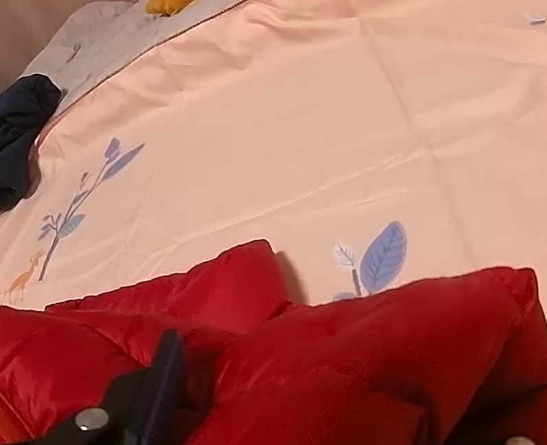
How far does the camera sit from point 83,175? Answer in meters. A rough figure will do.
Approximately 0.52 m
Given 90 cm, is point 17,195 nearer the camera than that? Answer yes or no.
Yes
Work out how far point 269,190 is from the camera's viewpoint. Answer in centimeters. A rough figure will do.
Approximately 30 cm
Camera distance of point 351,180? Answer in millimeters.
Approximately 269 mm
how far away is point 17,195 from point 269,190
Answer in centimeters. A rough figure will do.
Approximately 51 cm
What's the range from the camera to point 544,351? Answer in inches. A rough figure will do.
Approximately 4 in
